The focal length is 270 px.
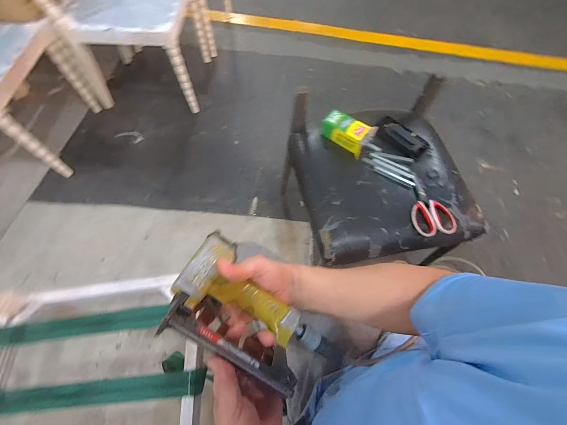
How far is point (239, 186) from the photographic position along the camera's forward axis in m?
1.26

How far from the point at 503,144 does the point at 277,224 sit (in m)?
1.39

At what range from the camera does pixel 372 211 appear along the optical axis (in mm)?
689

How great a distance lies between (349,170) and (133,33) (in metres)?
1.07

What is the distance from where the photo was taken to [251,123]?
1470 mm

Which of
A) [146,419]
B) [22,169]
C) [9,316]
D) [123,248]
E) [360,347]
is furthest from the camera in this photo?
[22,169]

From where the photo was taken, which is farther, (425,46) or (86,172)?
(425,46)

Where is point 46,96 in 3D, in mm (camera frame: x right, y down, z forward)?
(-1371, -673, 1535)

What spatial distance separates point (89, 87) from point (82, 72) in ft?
0.27

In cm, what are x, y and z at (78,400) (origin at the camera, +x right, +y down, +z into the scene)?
(-41.9, 38.6, 54.4)

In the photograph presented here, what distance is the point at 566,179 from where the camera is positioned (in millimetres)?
1228

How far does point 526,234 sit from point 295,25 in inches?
69.18

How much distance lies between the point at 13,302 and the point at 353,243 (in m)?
0.81

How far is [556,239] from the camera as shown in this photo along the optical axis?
3.853 ft

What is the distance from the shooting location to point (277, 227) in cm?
116.8

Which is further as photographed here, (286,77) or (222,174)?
(286,77)

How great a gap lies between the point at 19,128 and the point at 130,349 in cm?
94.2

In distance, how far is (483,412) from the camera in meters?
0.17

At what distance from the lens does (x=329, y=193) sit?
0.72 m

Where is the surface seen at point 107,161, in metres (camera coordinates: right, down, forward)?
(-0.894, -0.258, 1.350)

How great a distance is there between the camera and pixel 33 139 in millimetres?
1078

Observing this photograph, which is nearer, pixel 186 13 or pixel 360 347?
pixel 360 347

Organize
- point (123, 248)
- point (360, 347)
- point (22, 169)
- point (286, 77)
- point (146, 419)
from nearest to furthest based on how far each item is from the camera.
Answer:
1. point (360, 347)
2. point (146, 419)
3. point (123, 248)
4. point (22, 169)
5. point (286, 77)
